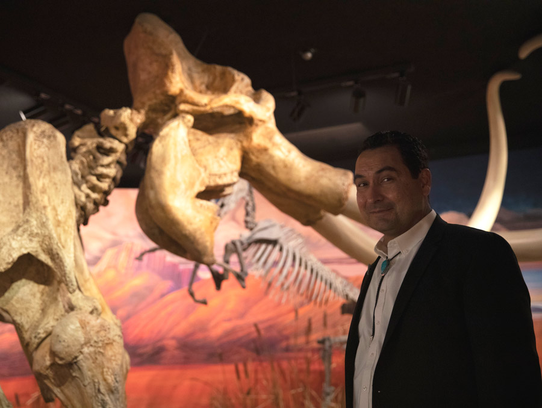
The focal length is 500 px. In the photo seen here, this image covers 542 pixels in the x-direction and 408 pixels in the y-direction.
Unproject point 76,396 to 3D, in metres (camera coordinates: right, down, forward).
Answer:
(-0.61, 0.61, 1.59)

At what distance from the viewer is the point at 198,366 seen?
18.6 ft

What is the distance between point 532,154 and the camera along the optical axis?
4.74 metres

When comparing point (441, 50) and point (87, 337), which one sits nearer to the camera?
point (87, 337)

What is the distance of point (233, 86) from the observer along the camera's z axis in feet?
7.23

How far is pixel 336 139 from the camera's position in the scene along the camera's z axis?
168 inches

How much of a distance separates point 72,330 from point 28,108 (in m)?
2.31

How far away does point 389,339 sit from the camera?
95cm

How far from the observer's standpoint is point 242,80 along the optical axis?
2254 mm

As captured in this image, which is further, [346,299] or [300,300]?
[300,300]

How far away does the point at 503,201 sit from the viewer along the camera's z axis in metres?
5.12

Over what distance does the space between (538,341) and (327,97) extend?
3.12 metres

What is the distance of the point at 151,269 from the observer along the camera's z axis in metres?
6.47

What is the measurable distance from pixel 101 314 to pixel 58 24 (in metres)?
1.65

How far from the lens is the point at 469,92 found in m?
3.60

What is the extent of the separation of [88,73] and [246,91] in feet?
4.58

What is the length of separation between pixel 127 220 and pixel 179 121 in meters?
5.07

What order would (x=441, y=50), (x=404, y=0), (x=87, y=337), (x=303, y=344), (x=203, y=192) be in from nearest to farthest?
(x=87, y=337)
(x=203, y=192)
(x=404, y=0)
(x=441, y=50)
(x=303, y=344)

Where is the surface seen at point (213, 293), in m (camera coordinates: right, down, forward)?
(-0.73, 1.13, 6.36)

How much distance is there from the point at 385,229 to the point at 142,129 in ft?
4.72

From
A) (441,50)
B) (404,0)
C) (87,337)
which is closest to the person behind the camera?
(87,337)

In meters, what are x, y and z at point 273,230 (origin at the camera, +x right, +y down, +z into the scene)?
(0.03, 0.24, 4.66)
